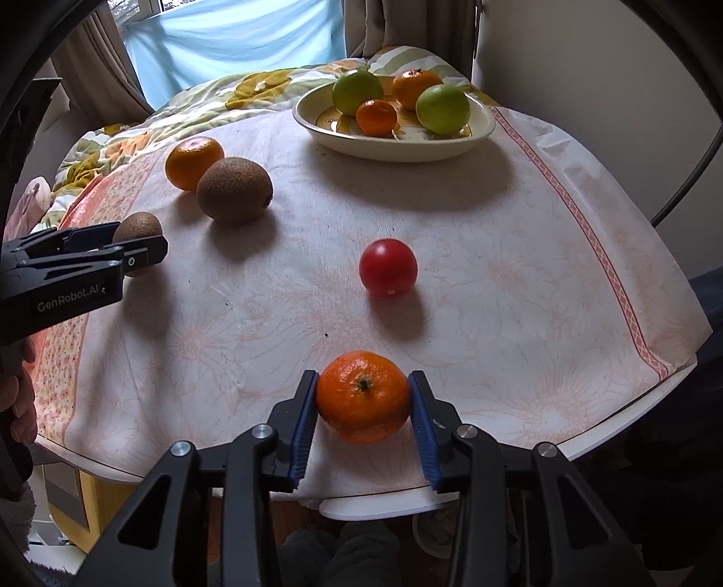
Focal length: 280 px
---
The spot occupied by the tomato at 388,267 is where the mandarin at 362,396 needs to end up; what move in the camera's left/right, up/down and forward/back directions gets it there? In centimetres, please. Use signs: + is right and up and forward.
1.3, 5.2, 3.8
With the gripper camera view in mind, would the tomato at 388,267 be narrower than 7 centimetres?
Yes.
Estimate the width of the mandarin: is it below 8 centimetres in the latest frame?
Yes.
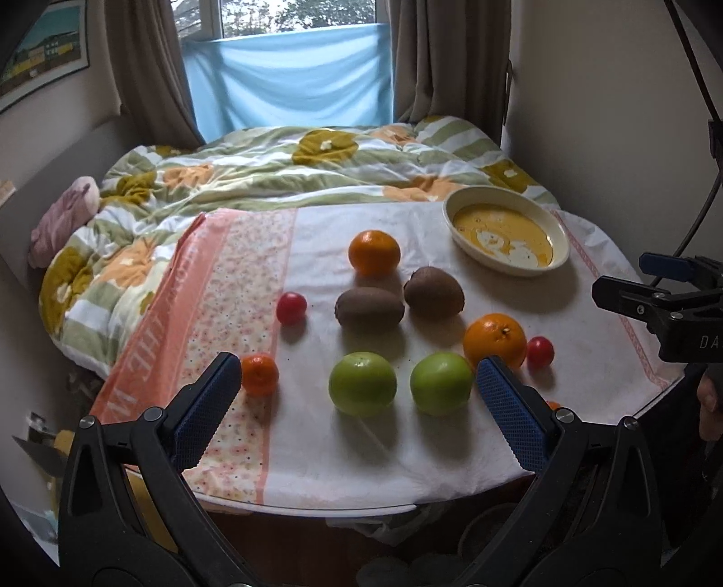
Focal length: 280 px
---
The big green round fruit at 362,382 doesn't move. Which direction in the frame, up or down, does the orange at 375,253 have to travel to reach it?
down
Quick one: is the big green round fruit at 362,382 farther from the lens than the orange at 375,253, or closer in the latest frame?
closer
